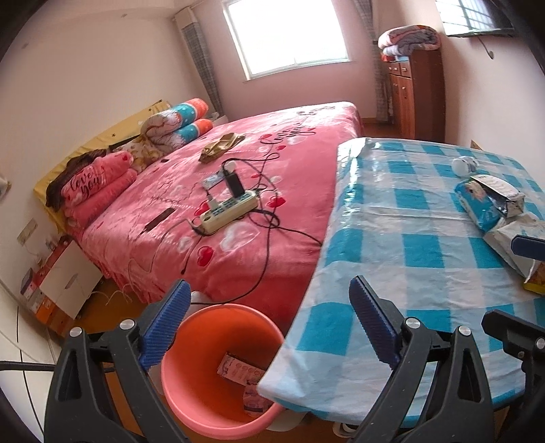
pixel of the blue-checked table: column 408, row 245
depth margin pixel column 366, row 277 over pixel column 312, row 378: 65 millimetres
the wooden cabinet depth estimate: 1078 millimetres
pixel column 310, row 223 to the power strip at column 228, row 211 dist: 223 millimetres
